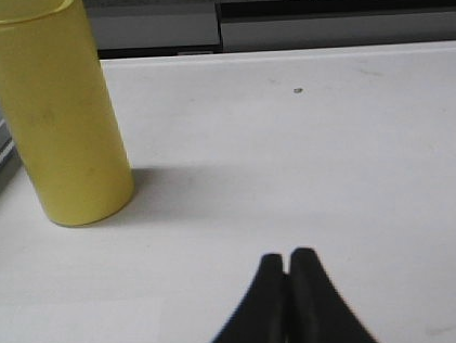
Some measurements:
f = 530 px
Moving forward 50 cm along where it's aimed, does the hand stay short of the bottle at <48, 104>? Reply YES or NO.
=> NO
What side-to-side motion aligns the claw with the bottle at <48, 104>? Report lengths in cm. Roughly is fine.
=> 14 cm to the left
